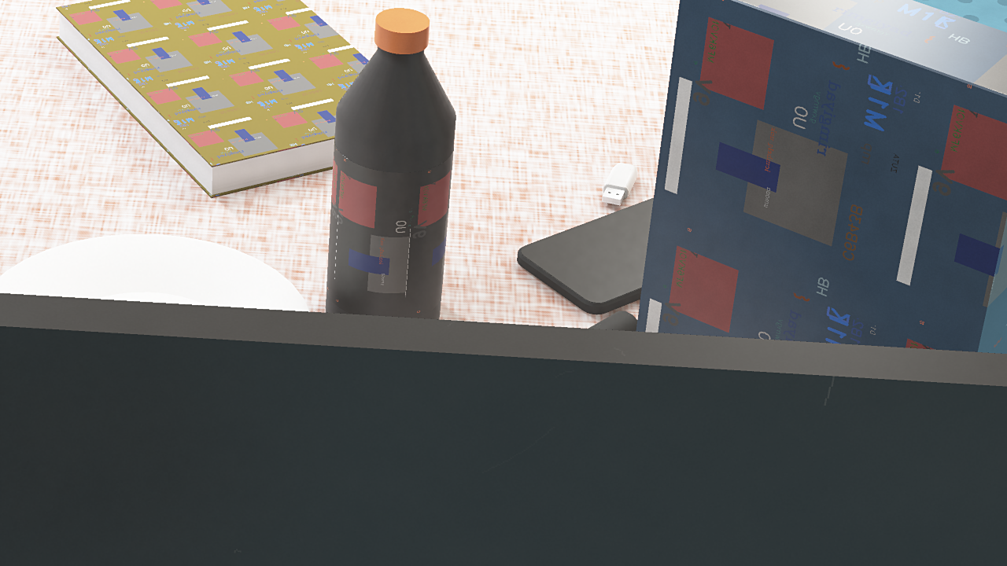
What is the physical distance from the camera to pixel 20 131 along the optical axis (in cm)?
169.1

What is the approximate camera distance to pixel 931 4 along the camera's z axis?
3.747 meters

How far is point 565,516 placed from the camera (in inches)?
36.46

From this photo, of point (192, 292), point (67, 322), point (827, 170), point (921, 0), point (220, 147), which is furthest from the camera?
point (921, 0)

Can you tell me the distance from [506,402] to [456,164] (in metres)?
0.811

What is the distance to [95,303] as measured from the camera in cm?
89.5

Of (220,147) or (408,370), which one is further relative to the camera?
(220,147)

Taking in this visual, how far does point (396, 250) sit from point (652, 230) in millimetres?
201

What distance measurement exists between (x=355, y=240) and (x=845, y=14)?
35.9cm

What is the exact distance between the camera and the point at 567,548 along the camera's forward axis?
0.934 metres

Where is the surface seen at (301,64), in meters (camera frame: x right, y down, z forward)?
(-0.133, -0.145, 1.749)

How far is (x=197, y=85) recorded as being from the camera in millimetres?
1713

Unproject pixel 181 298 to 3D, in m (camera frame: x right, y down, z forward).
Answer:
(-0.187, 0.009, 1.538)

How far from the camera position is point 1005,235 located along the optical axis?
1231mm

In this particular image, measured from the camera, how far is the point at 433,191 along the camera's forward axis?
1.480 meters

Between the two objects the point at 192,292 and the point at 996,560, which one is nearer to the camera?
the point at 996,560

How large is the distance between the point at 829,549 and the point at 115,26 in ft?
3.134
